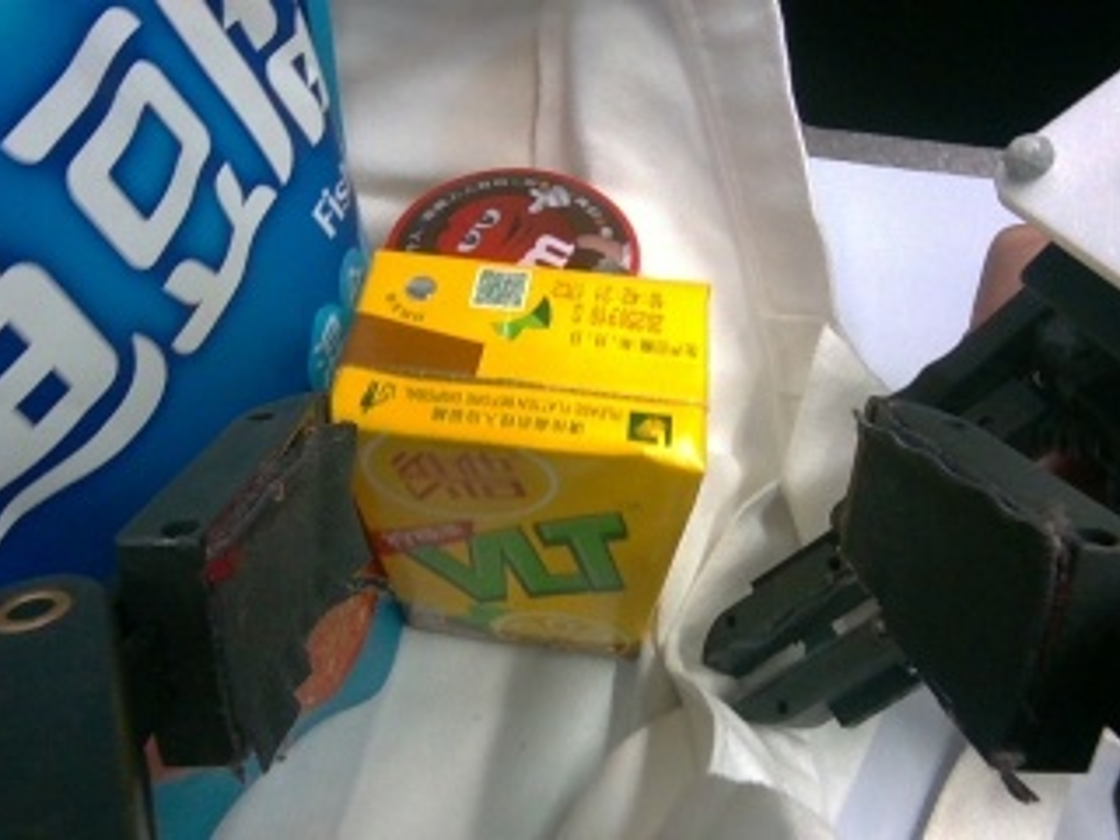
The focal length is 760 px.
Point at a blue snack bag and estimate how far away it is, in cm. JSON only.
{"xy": [8, 316], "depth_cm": 8.1}
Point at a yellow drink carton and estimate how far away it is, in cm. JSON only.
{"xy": [526, 474], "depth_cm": 12.9}
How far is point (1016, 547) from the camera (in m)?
0.071
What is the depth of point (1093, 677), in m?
0.070
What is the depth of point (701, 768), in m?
0.150
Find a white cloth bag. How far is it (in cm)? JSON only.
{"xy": [624, 106], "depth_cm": 20.9}
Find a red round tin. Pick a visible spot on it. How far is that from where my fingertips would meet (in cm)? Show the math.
Where the fingertips would meet: pixel (589, 471), depth ≈ 11.4 cm
Red round tin: pixel (512, 218), depth ≈ 19.2 cm
Ahead = object depth - fingertip depth = 19.2 - 11.4 = 7.8 cm
Right of the fingertips ≈ -1.3 cm
Down from the fingertips ≈ -5.9 cm
Distance = √(ahead² + right² + down²) = √(7.8² + (-1.3)² + (-5.9)²) = 9.9 cm
